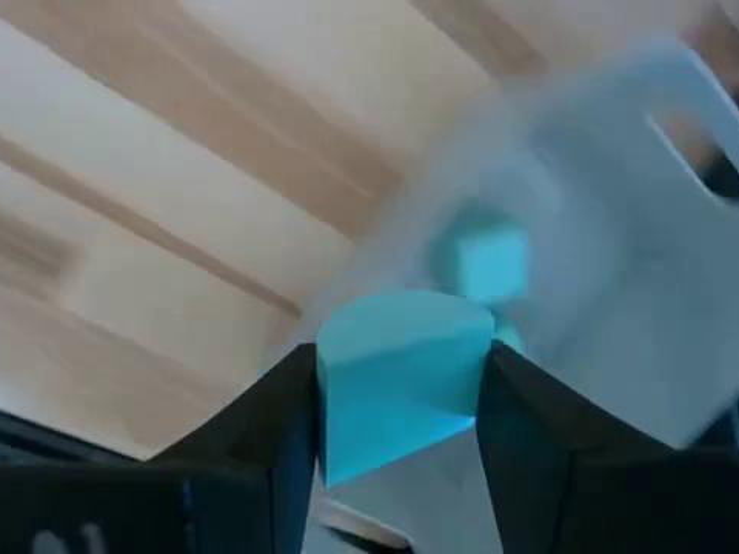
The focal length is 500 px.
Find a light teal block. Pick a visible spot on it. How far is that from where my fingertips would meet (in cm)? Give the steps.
Where the fingertips would meet: pixel (387, 364), depth ~ 10.9 cm
Light teal block: pixel (404, 343), depth ~ 9.0 cm
Ahead = object depth - fingertip depth = 9.0 - 10.9 = -1.9 cm
Right of the fingertips ~ 0.1 cm
Down from the fingertips ~ -0.7 cm
Distance = sqrt(ahead**2 + right**2 + down**2) = sqrt((-1.9)**2 + 0.1**2 + (-0.7)**2) = 2.0 cm
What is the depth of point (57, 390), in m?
0.220
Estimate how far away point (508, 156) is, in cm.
23.3
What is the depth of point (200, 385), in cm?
23.7
